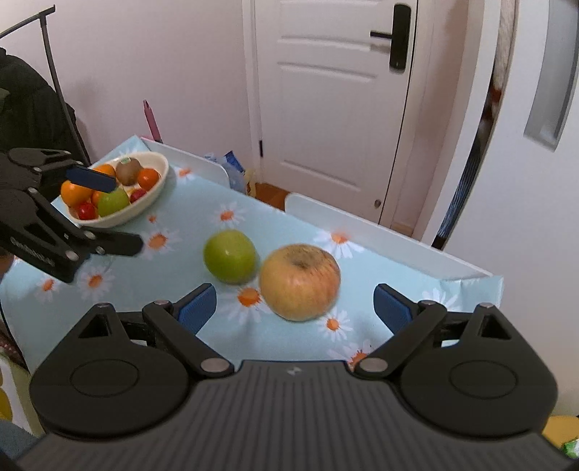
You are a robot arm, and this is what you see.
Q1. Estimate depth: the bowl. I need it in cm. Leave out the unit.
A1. 43.8

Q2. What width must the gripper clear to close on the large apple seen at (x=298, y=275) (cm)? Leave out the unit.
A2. 7.1

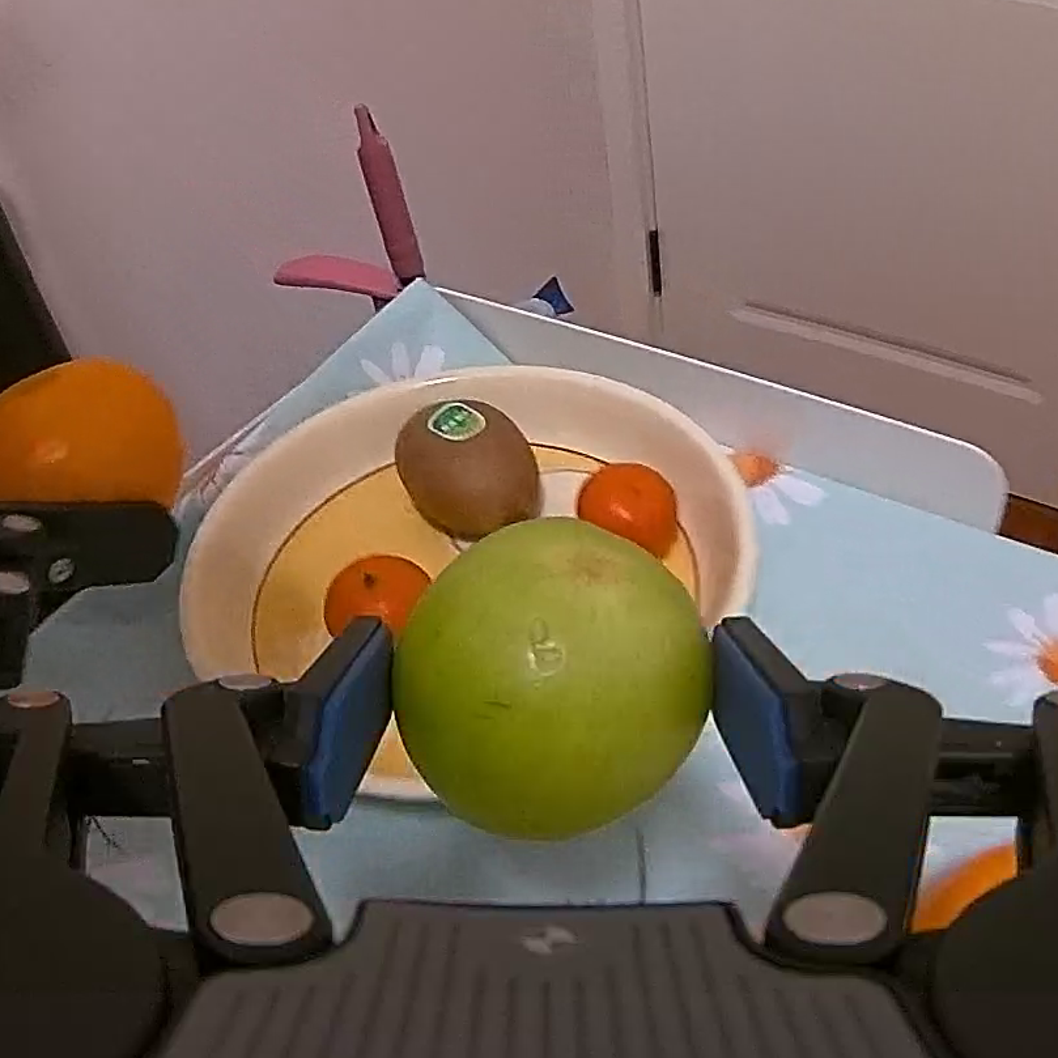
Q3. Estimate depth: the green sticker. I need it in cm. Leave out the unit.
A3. 36.9

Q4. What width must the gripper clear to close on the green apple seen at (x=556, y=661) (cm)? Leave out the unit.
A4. 4.6

